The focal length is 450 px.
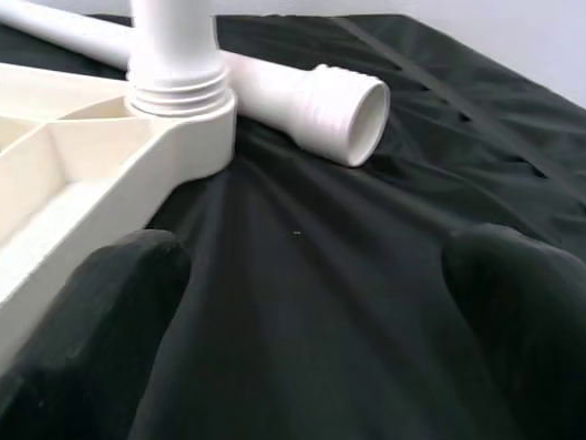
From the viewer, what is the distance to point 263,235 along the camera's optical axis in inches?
7.96

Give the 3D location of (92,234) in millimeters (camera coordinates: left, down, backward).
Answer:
(71, 5, -156)

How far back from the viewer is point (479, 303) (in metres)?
0.09

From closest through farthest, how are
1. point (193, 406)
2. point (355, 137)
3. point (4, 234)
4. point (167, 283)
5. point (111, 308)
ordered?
point (111, 308), point (167, 283), point (193, 406), point (4, 234), point (355, 137)

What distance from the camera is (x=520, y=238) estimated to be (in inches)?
3.38

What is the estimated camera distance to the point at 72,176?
0.21 m

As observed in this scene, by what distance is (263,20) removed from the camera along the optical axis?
0.47 metres

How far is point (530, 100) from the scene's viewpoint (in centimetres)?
33.7

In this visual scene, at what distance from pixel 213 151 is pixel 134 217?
0.191ft

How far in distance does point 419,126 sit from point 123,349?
26.5cm

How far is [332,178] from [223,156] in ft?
0.19

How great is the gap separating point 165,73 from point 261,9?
1.053 ft

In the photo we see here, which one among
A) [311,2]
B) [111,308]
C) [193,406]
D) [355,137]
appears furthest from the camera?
[311,2]

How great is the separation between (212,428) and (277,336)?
0.130 ft

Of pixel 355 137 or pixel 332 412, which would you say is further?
pixel 355 137

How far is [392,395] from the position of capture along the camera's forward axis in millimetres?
142

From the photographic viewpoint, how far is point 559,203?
236 mm

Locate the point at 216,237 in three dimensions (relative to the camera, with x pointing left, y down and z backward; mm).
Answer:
(34, 8, -199)

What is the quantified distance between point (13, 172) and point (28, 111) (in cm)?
6.3

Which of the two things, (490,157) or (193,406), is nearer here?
(193,406)

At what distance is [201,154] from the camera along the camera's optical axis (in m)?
0.22

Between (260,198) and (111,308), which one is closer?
(111,308)

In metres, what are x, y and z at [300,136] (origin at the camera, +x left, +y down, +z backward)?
(-0.004, -0.045, -0.239)
